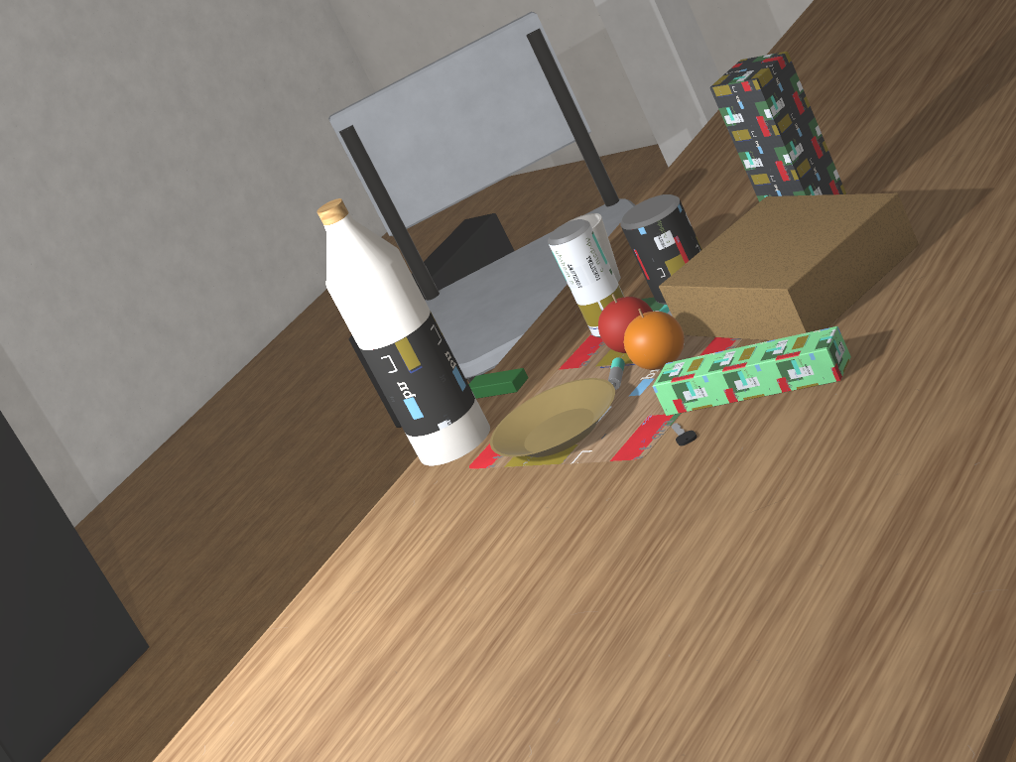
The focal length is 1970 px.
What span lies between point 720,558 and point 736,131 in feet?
2.19

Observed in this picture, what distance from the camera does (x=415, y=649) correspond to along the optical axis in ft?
6.07

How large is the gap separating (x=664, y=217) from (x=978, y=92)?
48.6 centimetres

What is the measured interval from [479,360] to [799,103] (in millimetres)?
1184

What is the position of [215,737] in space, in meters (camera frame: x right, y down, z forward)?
(-0.278, 0.339, 1.873)

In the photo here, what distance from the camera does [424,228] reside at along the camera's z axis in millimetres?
5643

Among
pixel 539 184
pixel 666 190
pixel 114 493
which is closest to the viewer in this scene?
pixel 666 190

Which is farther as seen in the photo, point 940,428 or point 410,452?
point 410,452

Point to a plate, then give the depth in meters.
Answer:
(553, 419), 2.150 meters

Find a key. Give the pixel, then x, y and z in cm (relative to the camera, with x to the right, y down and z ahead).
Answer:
(684, 436), at (17.7, 5.5, 197.9)

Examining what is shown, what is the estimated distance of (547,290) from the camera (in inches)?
135.90

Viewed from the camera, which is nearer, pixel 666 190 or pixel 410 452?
pixel 666 190

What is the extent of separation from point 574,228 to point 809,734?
0.90 metres

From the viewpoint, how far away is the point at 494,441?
2.13m

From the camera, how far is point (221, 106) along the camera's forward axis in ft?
17.46

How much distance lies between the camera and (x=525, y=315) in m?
3.40

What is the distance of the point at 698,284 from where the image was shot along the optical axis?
83.89 inches

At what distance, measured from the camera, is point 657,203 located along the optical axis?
227.1 centimetres

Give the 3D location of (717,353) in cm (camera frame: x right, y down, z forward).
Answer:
(21.6, -2.8, 202.5)
